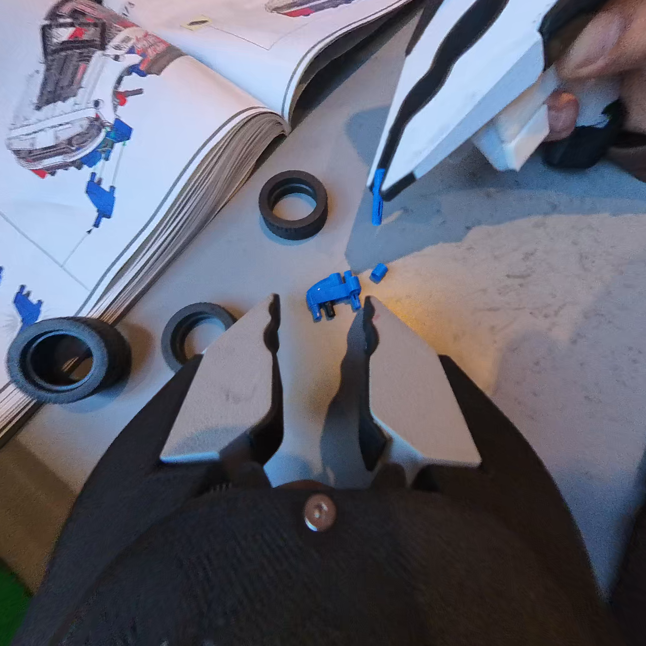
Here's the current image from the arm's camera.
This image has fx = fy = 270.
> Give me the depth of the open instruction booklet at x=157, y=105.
around 156 mm
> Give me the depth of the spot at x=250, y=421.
around 70 mm
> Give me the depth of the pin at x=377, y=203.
around 129 mm
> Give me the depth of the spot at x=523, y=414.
around 148 mm
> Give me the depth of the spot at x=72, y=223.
around 157 mm
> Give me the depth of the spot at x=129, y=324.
around 165 mm
